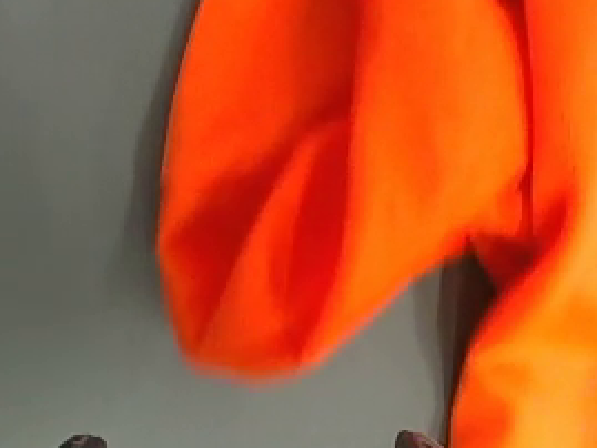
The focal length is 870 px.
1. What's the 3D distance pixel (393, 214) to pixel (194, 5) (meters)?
0.06
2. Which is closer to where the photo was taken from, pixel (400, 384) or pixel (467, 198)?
pixel (467, 198)
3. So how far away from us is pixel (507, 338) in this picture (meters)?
0.20
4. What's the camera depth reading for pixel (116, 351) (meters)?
0.18
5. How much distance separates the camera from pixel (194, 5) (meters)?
0.18
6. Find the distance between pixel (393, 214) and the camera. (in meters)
0.17
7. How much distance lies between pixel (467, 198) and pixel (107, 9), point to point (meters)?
0.08
